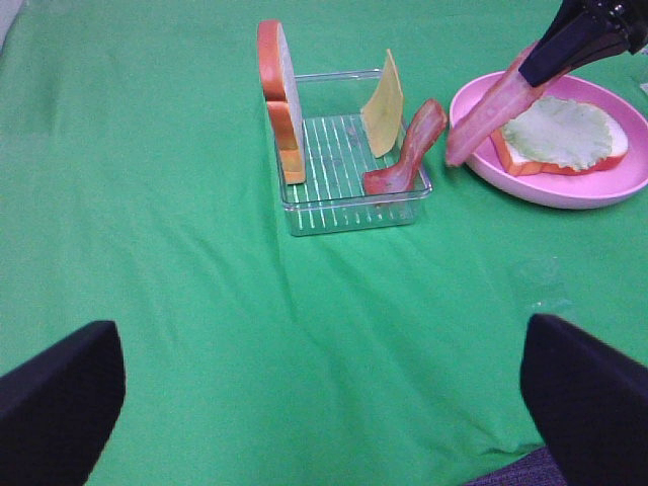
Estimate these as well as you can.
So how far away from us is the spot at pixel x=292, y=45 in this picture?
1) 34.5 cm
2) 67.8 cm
2
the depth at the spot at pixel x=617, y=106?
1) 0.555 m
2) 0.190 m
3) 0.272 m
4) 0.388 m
1
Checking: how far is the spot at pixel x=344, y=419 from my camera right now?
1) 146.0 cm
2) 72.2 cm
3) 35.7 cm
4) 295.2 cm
3
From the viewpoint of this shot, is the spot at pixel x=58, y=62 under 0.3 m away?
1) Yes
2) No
2
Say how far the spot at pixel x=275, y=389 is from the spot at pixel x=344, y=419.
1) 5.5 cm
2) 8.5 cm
1
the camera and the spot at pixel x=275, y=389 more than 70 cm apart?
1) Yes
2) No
2
